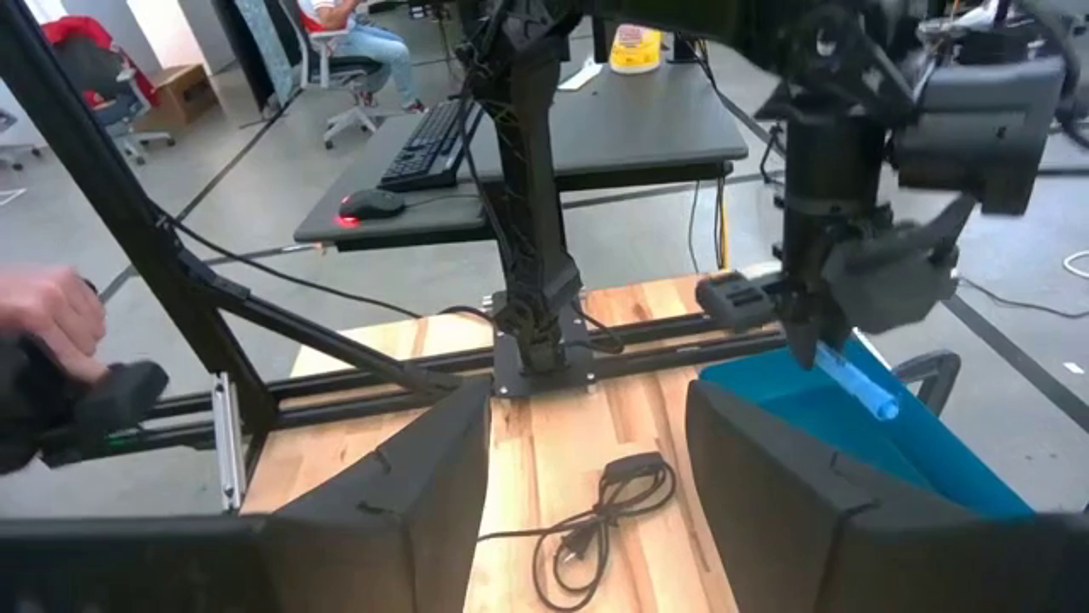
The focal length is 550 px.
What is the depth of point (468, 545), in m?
0.09
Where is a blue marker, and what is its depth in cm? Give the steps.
Position in the image: (878, 401)
Edge pixels: (817, 348), (896, 416)
Apparent size = sqrt((896 - 817)**2 + (416 - 348)**2) = 104 px
Real size ~ 7.3 cm
Distance from the camera = focal length * real size / apparent size = 550 * 7.3 / 104 = 38.6 cm
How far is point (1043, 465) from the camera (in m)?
1.45
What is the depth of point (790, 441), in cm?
7.8
